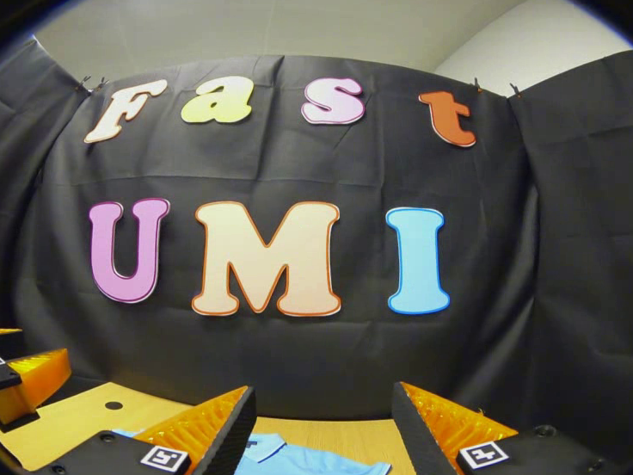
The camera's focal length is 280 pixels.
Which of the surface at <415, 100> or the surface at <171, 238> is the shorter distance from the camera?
surface at <171, 238>
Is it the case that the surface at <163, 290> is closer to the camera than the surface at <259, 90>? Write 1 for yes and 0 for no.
1
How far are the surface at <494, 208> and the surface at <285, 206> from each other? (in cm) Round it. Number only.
61
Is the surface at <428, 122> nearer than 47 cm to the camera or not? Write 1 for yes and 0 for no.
0
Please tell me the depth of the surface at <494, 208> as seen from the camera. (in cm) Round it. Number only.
71
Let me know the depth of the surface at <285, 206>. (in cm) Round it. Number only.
67
